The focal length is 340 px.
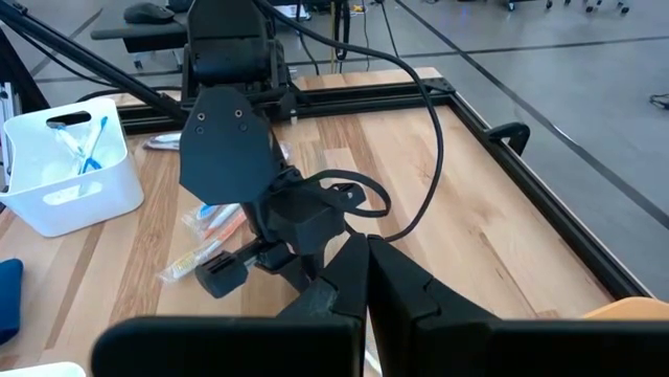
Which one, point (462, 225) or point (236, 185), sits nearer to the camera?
point (236, 185)

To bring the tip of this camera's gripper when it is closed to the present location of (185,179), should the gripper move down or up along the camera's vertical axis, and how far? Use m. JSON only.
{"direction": "up", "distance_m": 0.025}

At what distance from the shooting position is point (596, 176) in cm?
189.5

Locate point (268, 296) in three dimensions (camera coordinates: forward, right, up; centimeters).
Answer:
(37.0, -7.3, -11.7)

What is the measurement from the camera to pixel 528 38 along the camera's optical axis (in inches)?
136.68

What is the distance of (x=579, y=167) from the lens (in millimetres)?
1955

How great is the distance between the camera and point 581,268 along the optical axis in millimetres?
398

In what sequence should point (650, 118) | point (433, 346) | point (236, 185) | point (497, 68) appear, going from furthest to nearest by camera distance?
point (497, 68) → point (650, 118) → point (236, 185) → point (433, 346)

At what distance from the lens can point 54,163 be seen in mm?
477

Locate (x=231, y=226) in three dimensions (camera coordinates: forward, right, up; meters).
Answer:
(0.441, -0.134, -0.048)

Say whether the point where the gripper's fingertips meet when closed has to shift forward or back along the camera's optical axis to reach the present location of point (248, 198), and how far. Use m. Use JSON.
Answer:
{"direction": "forward", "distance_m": 0.118}

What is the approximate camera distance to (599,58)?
3110mm

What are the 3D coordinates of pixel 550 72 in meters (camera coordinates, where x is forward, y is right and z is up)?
(2.875, 1.844, 0.995)

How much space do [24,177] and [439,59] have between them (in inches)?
124.14

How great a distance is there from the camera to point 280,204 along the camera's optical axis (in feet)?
0.935

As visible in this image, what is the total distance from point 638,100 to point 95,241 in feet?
11.263

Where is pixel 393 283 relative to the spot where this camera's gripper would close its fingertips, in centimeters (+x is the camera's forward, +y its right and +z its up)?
(-3.8, 0.2, -0.1)

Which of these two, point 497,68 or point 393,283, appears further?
point 497,68

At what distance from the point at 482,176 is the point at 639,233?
5.397ft

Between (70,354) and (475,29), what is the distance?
4175 mm

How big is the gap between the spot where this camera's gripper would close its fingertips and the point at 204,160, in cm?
14.8

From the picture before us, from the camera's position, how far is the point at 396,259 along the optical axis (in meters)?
0.084

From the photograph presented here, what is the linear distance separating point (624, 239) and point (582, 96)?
1.481 meters

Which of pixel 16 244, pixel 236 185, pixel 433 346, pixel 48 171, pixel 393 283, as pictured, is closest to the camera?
pixel 433 346

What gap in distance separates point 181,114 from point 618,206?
2075 millimetres

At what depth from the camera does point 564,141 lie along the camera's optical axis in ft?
7.011
